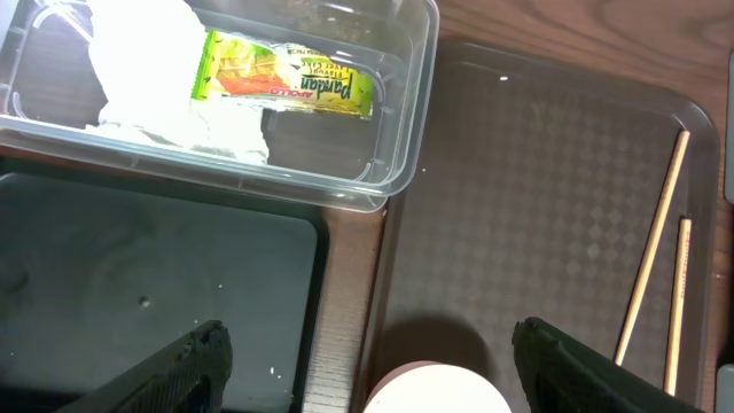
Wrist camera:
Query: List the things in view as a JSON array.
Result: ["clear plastic container", "crumpled white napkin", "yellow-green snack packet", "dark trays", "two thin sticks", "round white object", "black gripper fingers", "wooden surface"]
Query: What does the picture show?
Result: A gripper is above a wooden surface with dark trays, a clear container holding a snack packet and a white napkin, two thin sticks and a round white object.
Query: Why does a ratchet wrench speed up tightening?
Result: It turns the fastener one way and swings back freely, so you don't have to lift it off and reposition it.
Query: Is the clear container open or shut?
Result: The clear container is open at the top.
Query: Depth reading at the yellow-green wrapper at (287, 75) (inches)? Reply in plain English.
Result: That's 11.7 inches.
